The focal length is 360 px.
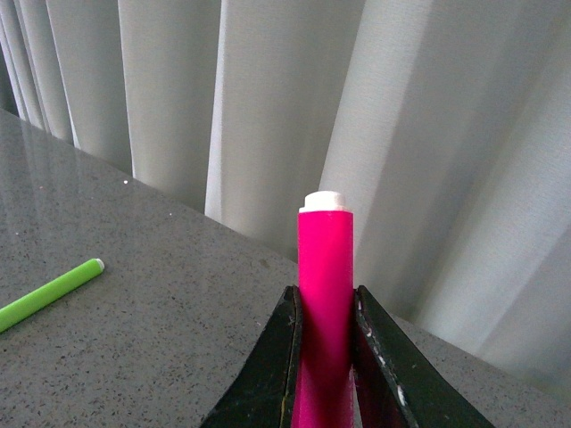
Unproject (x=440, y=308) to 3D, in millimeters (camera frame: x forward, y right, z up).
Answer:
(359, 157, -92)

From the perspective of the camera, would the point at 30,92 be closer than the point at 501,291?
No

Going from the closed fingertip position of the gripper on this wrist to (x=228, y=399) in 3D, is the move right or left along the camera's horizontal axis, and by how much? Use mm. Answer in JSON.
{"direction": "left", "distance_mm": 18}

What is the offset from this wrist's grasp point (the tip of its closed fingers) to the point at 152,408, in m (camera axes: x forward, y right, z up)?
(0.140, -0.099, -0.108)

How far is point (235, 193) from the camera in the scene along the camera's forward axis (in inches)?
16.66

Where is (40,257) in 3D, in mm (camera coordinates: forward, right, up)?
(350, -244, -39)

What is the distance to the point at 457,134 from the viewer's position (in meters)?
0.327

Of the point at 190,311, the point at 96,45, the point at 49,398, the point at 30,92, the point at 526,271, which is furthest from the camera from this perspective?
the point at 30,92

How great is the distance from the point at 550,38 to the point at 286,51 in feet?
0.687

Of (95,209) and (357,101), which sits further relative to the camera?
(95,209)

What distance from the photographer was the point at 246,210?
435mm

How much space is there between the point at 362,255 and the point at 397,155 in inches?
4.53

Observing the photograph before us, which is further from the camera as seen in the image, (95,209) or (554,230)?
(95,209)

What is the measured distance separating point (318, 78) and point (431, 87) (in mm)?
115

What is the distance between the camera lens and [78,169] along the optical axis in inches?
20.16

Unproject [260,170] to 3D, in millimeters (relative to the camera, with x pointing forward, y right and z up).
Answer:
(405, -29, 54)

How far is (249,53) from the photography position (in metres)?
0.331

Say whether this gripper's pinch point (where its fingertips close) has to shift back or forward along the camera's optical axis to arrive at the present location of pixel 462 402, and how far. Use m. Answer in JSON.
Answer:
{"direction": "back", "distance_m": 0.041}

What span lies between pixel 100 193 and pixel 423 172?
0.398 metres

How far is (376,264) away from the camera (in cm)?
39.2

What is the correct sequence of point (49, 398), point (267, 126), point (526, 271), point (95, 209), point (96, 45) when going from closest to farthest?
point (49, 398) → point (526, 271) → point (267, 126) → point (95, 209) → point (96, 45)

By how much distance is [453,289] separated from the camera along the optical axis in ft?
1.118

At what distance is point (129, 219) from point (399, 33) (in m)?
0.348

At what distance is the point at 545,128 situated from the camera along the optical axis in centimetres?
25.2

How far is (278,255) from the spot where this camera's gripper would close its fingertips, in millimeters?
320

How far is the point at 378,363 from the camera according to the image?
0.068 meters

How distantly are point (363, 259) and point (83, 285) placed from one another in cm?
27.5
